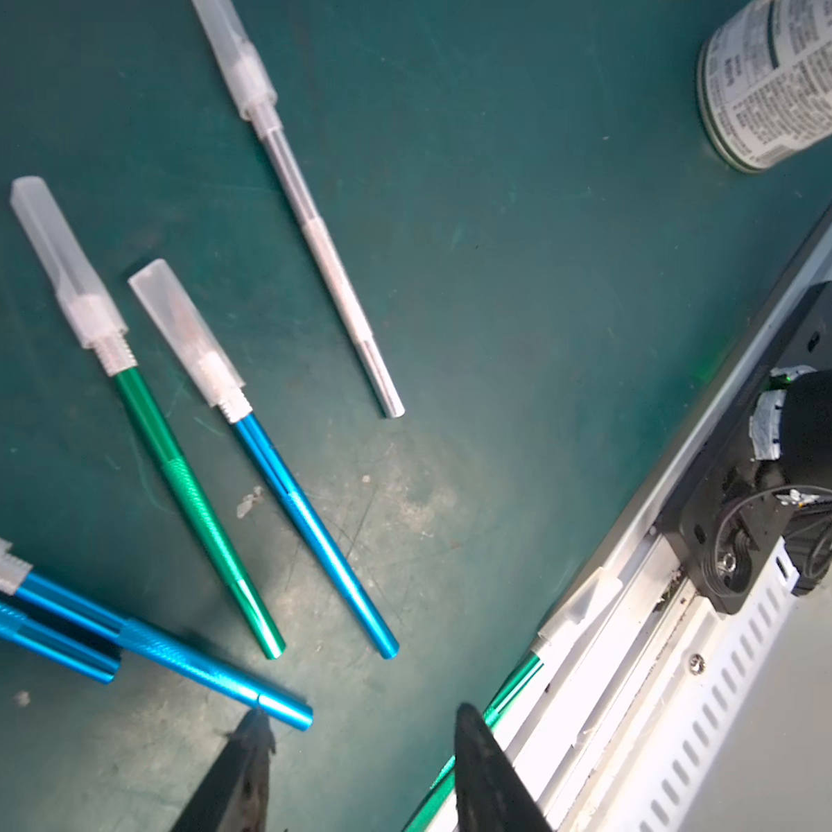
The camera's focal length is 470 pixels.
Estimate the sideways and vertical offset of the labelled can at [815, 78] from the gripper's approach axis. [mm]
To line the gripper up with the labelled can at [815, 78] in its own frame, it should move 198 millimeters to the right and 129 millimeters up.
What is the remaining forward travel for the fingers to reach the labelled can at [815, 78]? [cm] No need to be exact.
The labelled can at [815, 78] is 19 centimeters ahead.
